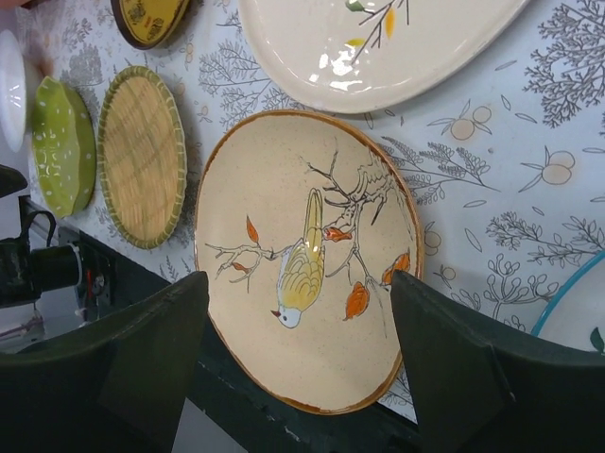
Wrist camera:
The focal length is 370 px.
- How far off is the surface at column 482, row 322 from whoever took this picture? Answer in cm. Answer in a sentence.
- From the viewpoint of this photo, the surface at column 482, row 322 is 9.1 cm away.
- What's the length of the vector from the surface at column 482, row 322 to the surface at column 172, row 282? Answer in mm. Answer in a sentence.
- A straight line from the surface at column 482, row 322 to the surface at column 172, row 282 would be 357 mm long.
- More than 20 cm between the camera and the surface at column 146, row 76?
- Yes.
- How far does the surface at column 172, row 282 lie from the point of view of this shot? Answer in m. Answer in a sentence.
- Along the camera's viewing axis, the surface at column 172, row 282 is 0.395 m out.
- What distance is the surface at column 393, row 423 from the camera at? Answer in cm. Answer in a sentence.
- In this image, the depth of the surface at column 393, row 423 is roughly 23.7 cm.
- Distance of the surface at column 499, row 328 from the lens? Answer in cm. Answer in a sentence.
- Looking through the camera, the surface at column 499, row 328 is about 8.7 cm away.
